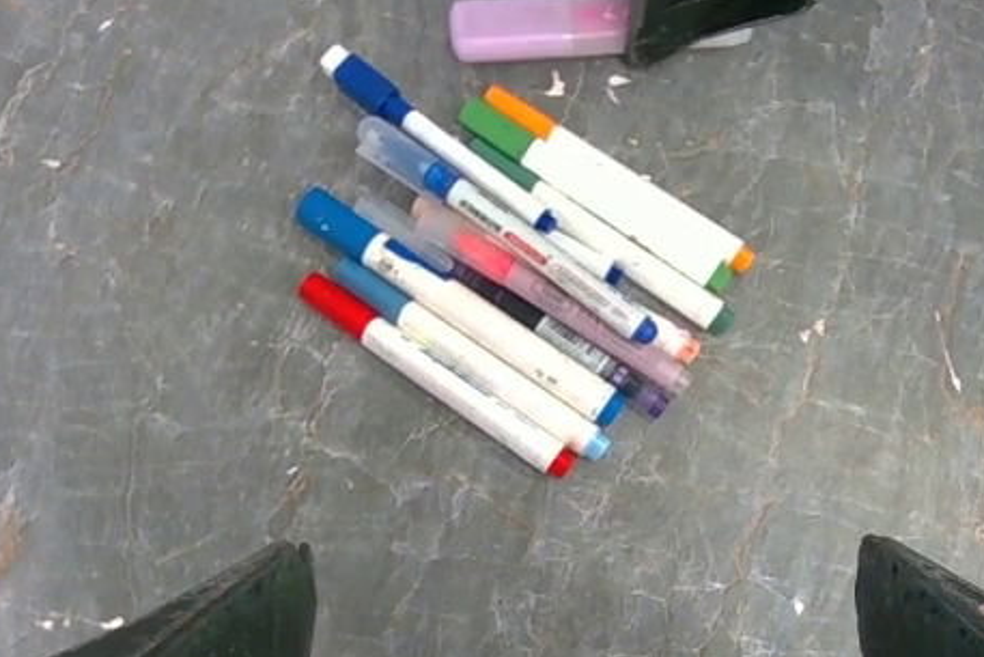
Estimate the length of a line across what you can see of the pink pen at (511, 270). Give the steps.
Physical span ~ 12.1 cm
Edges: (415, 209), (687, 382)
Span in pixels = sqrt((687 - 415)**2 + (382 - 209)**2) = 322 px
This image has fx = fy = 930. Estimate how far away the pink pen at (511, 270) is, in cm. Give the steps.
Depth = focal length * physical span / span in pixels = 930 * 12.1 / 322 = 34.9 cm
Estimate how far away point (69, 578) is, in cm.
34.2
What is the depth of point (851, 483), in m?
0.366
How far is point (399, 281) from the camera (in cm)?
35.0
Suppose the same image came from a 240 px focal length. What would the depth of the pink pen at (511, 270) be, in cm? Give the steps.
Depth = focal length * physical span / span in pixels = 240 * 12.1 / 322 = 9.0 cm
